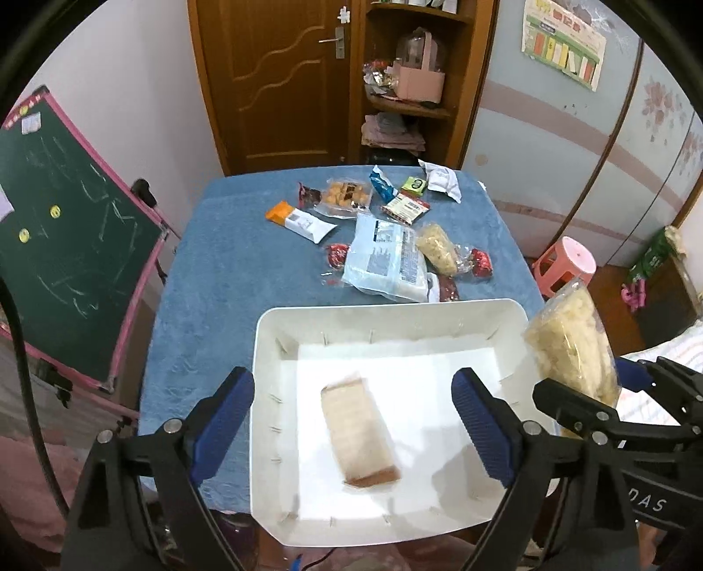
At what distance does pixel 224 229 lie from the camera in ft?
1.528

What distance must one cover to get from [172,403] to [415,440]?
327mm

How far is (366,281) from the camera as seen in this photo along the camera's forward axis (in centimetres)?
36.9

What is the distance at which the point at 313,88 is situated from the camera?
3.732 feet

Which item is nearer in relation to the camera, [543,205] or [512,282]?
[512,282]

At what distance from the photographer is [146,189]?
0.559 m

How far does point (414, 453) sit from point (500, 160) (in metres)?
1.078

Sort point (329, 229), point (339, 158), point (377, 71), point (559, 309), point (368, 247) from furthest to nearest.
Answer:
point (339, 158)
point (377, 71)
point (329, 229)
point (368, 247)
point (559, 309)

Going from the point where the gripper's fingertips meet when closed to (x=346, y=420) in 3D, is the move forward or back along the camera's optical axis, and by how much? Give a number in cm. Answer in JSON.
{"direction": "forward", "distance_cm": 15.4}

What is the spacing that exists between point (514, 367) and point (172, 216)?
1.422m

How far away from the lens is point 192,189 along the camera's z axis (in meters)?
1.220

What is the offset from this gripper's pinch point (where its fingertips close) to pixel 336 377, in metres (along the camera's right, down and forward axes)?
(-0.016, 0.065, 0.198)

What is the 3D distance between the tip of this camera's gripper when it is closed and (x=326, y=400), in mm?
194

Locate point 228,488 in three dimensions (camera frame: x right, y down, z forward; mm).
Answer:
(-148, 232, 244)

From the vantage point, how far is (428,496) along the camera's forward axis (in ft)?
0.806

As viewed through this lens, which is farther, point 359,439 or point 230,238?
point 230,238

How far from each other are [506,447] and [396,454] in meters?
0.255

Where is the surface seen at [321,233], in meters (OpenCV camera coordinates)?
(-0.047, -0.108, 0.440)

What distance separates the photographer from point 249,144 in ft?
4.669

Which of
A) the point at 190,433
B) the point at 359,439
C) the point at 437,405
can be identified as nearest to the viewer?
the point at 190,433

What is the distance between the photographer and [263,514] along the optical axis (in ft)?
0.601

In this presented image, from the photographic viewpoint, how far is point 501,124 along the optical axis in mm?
723

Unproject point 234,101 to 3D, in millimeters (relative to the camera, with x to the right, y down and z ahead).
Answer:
(-662, -1139, 1150)

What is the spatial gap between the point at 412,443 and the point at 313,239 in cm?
34.0

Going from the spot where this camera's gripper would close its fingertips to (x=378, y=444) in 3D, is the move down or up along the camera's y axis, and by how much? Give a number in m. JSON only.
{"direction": "down", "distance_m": 0.128}

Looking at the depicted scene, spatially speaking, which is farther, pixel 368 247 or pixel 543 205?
pixel 543 205

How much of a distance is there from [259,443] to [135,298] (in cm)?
58.3
